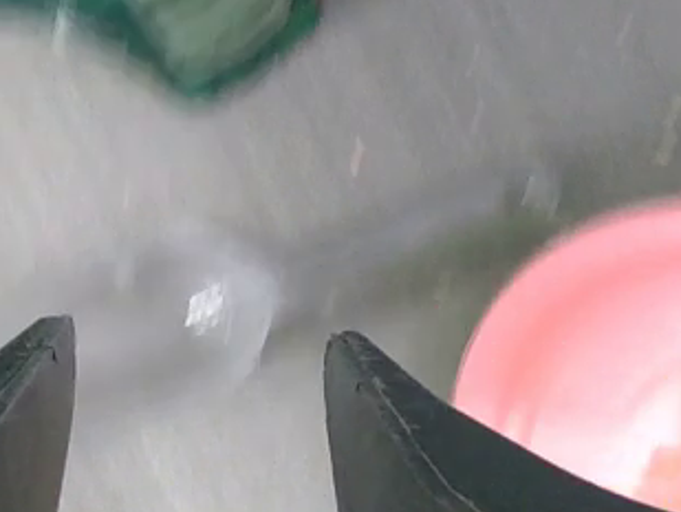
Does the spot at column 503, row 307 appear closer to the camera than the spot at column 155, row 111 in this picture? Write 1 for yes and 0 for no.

1

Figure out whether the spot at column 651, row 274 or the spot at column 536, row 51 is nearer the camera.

The spot at column 651, row 274

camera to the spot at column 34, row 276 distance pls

Around 34cm

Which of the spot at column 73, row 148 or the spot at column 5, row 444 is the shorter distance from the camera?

The spot at column 5, row 444

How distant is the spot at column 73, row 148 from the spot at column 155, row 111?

Around 4cm

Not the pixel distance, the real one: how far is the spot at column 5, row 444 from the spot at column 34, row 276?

Around 26cm

